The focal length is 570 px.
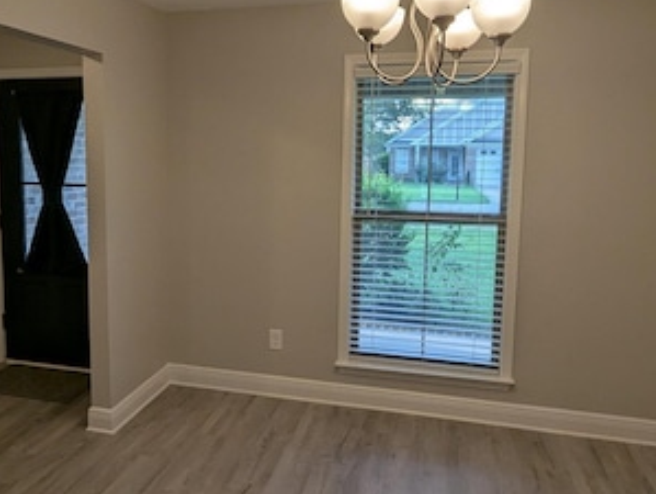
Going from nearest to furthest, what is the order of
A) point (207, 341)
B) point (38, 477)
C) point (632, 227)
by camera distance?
point (38, 477) < point (632, 227) < point (207, 341)

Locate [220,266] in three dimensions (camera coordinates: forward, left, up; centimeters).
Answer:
(380, 74, -12)

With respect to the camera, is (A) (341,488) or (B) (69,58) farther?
(B) (69,58)

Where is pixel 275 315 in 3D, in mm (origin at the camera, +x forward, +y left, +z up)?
(3774, 369, -437)

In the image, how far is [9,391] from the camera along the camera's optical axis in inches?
145

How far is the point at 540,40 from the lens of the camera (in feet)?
10.5

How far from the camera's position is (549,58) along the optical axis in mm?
3229

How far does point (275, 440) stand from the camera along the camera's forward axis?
3263mm

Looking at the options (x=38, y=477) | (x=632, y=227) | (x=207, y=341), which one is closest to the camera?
(x=38, y=477)

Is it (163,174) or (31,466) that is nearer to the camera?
(31,466)

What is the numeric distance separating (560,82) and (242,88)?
1846mm

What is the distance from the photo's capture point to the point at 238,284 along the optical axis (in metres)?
3.80

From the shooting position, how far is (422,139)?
3459mm

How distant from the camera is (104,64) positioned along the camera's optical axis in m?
2.95

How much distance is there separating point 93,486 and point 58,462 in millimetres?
327

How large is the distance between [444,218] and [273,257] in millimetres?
1097

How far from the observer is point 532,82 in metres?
3.26

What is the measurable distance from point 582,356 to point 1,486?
3.13 m

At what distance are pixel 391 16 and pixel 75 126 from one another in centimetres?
291

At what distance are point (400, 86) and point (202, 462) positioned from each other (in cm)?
236

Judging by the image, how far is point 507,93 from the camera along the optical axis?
332 cm

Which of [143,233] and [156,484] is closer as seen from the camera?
[156,484]

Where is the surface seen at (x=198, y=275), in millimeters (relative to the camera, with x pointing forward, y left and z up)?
(3850, 901, -187)
